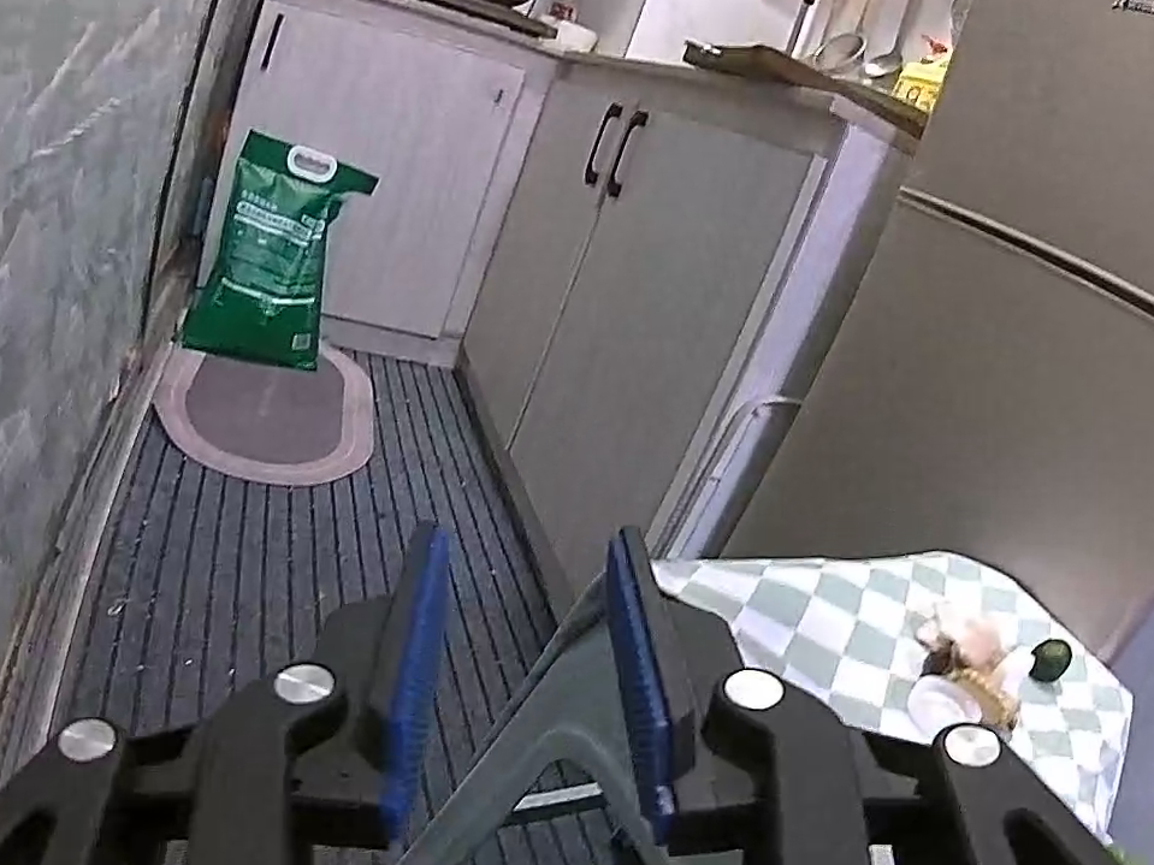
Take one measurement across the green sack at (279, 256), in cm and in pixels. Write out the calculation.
Actual span ≈ 41.8 cm
Edges: (247, 359), (314, 149)
Apparent span = √((314 − 247)² + (359 − 149)²) = 220 px
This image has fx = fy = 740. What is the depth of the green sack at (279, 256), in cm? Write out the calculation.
Distance from the camera = focal length × actual span / apparent span = 740 × 41.8 / 220 = 140.6 cm
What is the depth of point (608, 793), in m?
0.30
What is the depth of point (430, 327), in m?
1.58
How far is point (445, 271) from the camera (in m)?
1.53
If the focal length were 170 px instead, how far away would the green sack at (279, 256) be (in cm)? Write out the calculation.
Distance from the camera = focal length × actual span / apparent span = 170 × 41.8 / 220 = 32.3 cm
